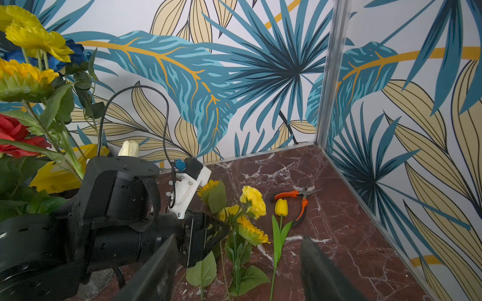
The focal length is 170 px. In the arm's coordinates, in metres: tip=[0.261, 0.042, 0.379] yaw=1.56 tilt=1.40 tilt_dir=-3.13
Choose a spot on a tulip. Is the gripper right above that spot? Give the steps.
Tulip: at (281, 207)
Going straight down, the gripper lands: below the image
Gap right in the image ≈ 0.073 m
Gap up in the image ≈ 0.251 m
Image right, in the arm's axes = (cos(yaw), sin(yaw)) = (cos(1.56), sin(1.56)) = (0.011, 1.000)
Image up, in the arm's axes = (-sin(yaw), cos(yaw)) = (-1.000, 0.011)
Move = gap right × image right + gap up × image up = 0.073 × (0.011, 1.000) + 0.251 × (-1.000, 0.011) = (-0.250, 0.076) m
Goal = tip + move = (0.261, 0.042) + (-0.250, 0.076) = (0.011, 0.118) m
Length of the move = √((-0.250)² + 0.076²) = 0.261 m
Lined up (within 0.02 m)? 0.261 ≥ 0.02, so no
